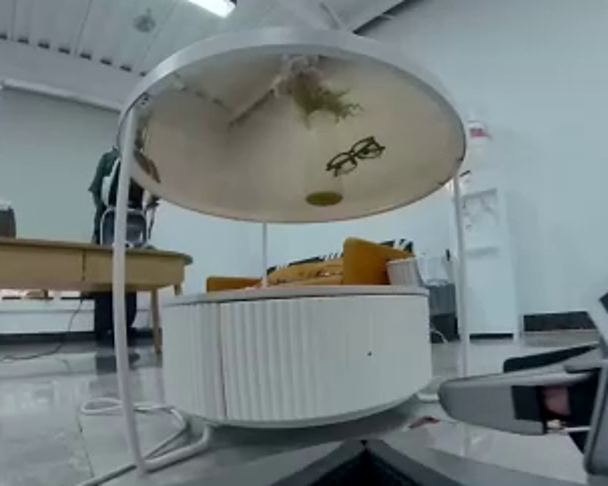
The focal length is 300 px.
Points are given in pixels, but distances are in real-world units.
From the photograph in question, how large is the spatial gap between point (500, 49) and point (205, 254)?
10.981 feet

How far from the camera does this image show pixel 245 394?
0.334 m

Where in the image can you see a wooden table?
[71,258]

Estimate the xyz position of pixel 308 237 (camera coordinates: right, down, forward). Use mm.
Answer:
(33, -46, 2711)

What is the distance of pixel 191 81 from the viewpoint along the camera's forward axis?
33.4cm

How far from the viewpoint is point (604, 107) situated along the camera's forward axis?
115.2cm

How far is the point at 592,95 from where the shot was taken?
1.200 m

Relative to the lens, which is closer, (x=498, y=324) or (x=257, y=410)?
(x=257, y=410)

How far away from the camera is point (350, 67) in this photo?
33.3 centimetres

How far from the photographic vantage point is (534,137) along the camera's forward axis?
1.448m

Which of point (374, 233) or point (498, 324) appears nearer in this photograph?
point (498, 324)

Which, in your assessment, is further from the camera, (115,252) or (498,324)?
(498,324)

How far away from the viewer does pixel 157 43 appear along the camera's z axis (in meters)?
2.950

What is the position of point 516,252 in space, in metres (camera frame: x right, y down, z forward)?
(1.205, 0.020, 1.480)

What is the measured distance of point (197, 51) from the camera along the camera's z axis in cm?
29.3

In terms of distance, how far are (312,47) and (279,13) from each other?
124.98 inches

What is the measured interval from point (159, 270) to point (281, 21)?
2.829 meters

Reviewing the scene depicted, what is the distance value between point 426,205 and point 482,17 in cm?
145.0
